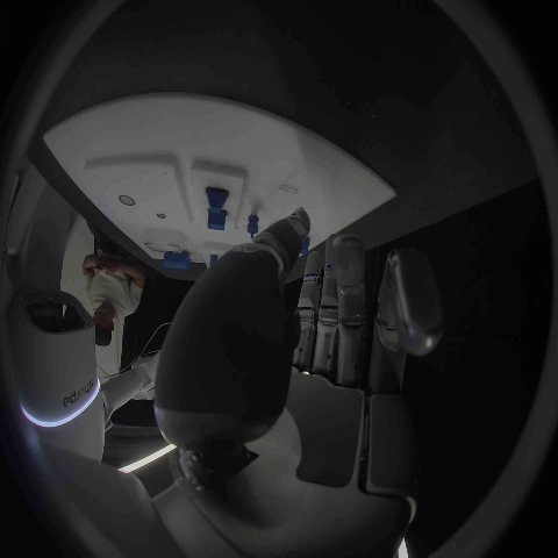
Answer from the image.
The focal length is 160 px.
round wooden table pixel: No round wooden table visible
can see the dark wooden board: No
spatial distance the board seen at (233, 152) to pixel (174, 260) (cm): 29.0
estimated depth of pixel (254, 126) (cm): 9.4
